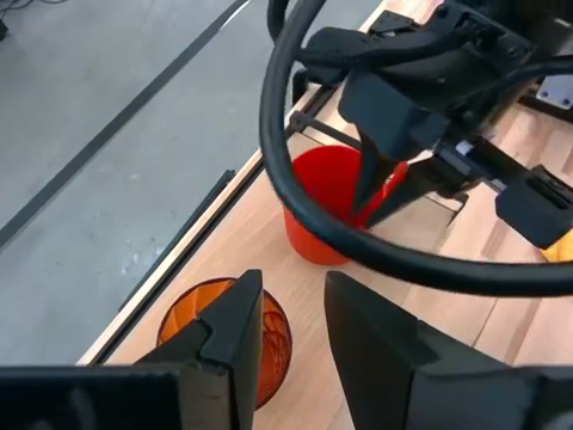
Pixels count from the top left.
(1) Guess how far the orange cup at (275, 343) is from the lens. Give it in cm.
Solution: 26.1cm
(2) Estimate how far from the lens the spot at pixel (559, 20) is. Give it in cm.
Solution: 19.1cm
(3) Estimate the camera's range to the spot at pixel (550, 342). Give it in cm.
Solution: 49.4cm
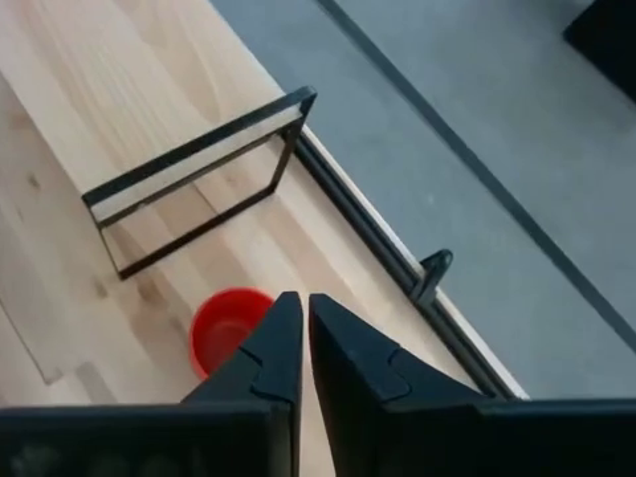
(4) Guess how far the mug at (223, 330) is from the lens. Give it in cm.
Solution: 41.0cm
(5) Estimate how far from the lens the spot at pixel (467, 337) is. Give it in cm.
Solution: 51.2cm
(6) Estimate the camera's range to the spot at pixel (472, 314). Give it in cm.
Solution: 151.6cm
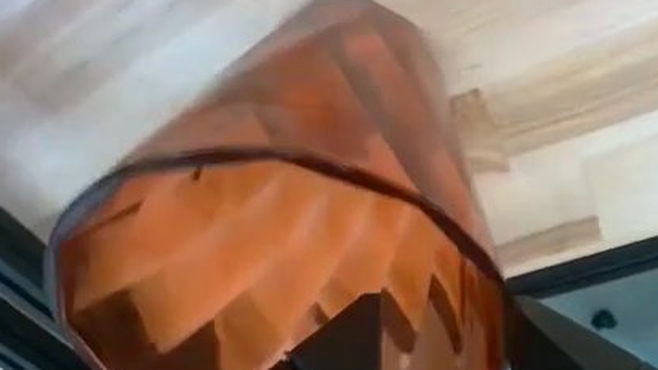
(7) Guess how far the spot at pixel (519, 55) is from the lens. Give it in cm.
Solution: 18.3cm
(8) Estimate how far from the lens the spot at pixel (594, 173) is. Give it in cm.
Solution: 20.8cm
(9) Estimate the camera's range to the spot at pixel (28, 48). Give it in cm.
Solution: 20.9cm
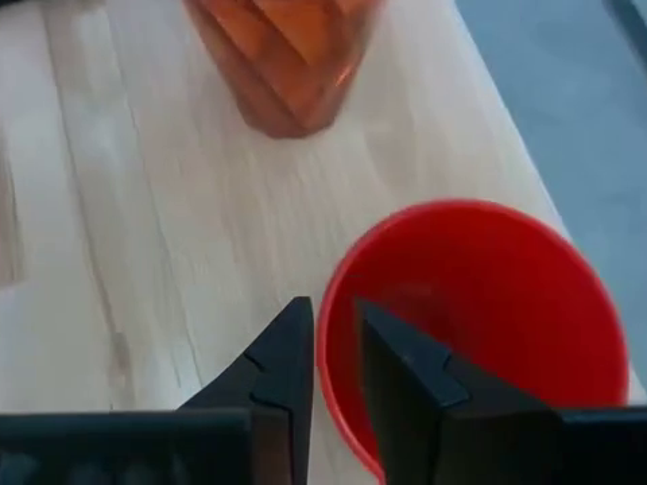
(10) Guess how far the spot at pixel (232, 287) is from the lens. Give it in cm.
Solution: 21.8cm
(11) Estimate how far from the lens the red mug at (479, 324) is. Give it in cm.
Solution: 17.6cm
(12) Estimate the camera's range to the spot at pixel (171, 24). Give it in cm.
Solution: 25.3cm
